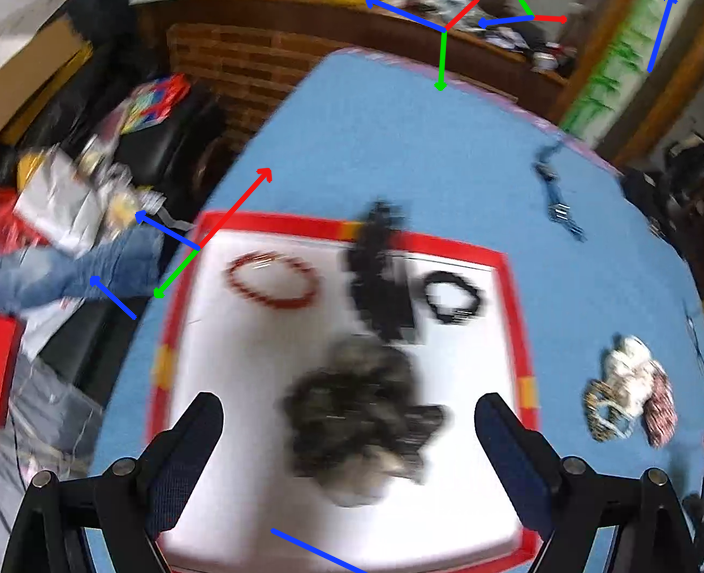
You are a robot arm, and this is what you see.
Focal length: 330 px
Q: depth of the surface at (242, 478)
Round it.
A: around 0.18 m
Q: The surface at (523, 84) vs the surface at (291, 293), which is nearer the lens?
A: the surface at (291, 293)
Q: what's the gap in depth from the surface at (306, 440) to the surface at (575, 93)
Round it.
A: around 0.41 m
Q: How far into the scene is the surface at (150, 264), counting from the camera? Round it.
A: around 0.65 m
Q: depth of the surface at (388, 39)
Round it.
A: around 0.59 m
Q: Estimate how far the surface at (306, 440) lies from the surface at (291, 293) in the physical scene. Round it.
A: around 0.11 m
